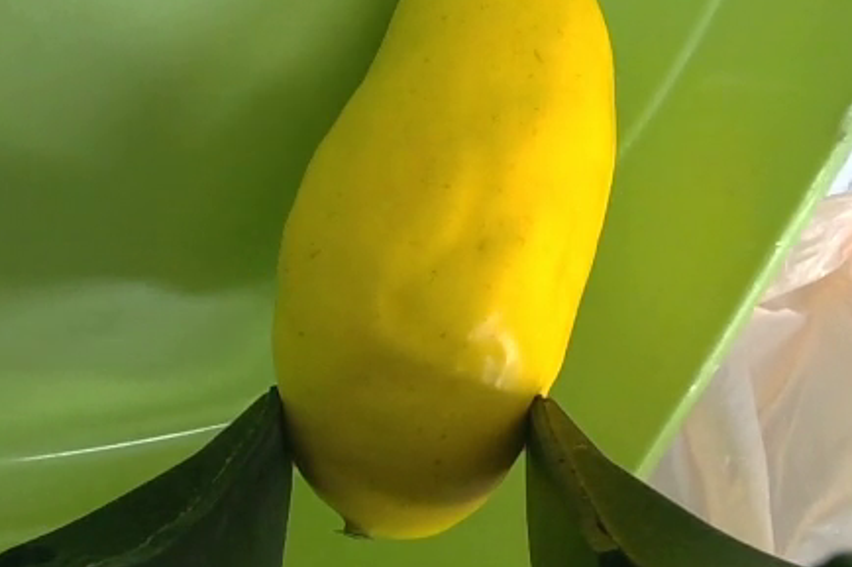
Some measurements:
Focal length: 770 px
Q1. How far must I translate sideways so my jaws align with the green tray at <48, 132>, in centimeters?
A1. Left: 6.3 centimeters.

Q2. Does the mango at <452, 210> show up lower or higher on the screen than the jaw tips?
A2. Higher.

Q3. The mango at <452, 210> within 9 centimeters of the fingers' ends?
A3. Yes.

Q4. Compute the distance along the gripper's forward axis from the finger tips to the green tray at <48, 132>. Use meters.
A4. Approx. 0.028 meters.

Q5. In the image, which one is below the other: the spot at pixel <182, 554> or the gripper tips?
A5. The spot at pixel <182, 554>.

